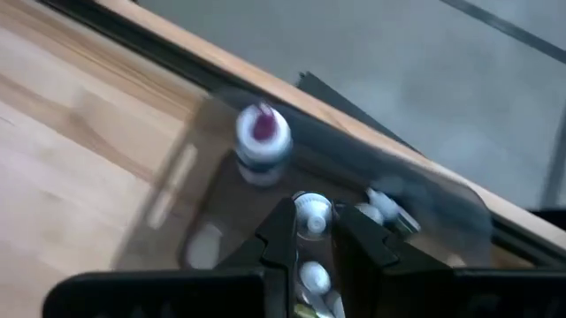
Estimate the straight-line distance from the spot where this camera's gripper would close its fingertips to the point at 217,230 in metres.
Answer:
0.15

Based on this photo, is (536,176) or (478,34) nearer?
(536,176)

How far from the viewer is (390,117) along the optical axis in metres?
1.22

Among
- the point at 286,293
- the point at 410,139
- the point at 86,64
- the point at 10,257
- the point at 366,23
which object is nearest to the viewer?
the point at 286,293

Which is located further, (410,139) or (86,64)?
(410,139)

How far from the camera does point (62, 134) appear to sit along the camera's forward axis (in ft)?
0.79

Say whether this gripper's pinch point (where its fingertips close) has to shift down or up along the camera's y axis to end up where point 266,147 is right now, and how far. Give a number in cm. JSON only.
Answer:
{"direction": "up", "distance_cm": 2.6}

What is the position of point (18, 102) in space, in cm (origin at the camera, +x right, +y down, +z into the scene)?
(-23.1, -4.9, 24.2)

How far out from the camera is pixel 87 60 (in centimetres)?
25.7

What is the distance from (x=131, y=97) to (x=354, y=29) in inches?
49.92

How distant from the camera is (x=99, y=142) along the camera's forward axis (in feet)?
0.79

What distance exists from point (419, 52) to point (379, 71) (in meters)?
0.23

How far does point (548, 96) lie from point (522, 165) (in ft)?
1.31

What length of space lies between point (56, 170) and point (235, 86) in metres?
0.16

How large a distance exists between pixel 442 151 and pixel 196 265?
48.34 inches

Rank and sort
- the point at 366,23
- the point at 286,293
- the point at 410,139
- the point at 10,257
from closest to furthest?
1. the point at 286,293
2. the point at 10,257
3. the point at 410,139
4. the point at 366,23

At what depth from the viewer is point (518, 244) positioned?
0.24 meters

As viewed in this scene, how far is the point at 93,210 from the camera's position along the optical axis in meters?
0.23

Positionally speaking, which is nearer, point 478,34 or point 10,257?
point 10,257

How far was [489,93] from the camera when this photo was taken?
51.21 inches

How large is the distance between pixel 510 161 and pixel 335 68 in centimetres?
86.1

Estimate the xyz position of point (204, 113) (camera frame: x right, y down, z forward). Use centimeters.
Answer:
(-7.5, -4.2, 25.6)

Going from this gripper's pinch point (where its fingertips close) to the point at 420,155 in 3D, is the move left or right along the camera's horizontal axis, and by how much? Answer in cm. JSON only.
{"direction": "right", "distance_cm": 11.6}

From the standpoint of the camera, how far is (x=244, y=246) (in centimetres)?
6.8

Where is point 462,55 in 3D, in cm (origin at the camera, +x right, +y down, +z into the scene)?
(83.0, -49.8, 133.5)

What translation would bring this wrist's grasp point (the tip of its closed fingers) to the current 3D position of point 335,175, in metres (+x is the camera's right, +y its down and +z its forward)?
(0.032, -0.005, 0.145)

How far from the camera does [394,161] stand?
0.24 m
